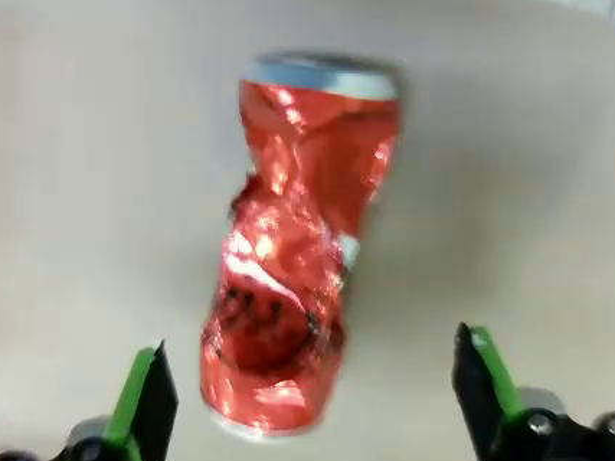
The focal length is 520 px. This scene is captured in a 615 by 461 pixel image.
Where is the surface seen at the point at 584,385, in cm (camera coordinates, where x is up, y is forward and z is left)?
(-7.0, 20.8, -12.5)

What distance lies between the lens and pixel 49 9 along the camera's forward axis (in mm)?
199

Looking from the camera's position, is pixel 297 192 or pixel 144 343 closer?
pixel 297 192

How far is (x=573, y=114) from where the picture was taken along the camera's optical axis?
0.181 metres

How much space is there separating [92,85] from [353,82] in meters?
0.122

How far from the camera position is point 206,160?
0.678 feet

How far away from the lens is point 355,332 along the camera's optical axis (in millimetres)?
216

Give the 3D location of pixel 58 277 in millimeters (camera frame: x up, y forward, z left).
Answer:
(-23, 232, 119)

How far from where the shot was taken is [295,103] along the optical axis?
147 millimetres

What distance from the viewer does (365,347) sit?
217 mm

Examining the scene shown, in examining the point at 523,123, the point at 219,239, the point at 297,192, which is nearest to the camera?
the point at 297,192

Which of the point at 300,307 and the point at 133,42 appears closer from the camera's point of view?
the point at 300,307

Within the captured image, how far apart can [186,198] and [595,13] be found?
0.592 ft

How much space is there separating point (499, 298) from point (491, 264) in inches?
0.60

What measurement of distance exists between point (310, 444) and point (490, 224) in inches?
5.13

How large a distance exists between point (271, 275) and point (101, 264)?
101mm

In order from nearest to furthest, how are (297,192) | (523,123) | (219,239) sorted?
(297,192) → (523,123) → (219,239)

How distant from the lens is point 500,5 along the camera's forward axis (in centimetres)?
17.5

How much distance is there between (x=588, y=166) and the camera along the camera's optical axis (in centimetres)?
18.5

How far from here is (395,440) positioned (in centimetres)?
22.8

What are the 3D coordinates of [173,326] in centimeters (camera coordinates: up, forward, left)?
(-4.3, 22.8, 6.0)

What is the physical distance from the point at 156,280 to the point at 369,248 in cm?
9.4

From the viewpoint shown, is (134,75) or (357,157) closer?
(357,157)
